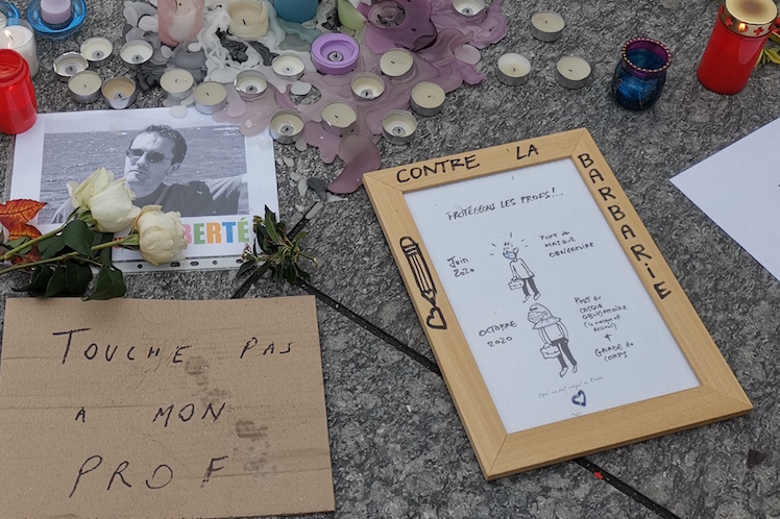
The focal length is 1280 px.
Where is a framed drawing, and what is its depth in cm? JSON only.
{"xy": [549, 303], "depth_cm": 131.3}
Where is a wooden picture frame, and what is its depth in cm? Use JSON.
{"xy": [458, 344], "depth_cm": 128.5}
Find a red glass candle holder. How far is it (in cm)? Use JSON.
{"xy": [736, 41], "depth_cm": 142.2}
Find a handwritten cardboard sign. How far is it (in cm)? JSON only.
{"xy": [159, 412], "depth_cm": 124.6}
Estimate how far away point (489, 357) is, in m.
1.277
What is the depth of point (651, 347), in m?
1.285
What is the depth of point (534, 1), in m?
1.588
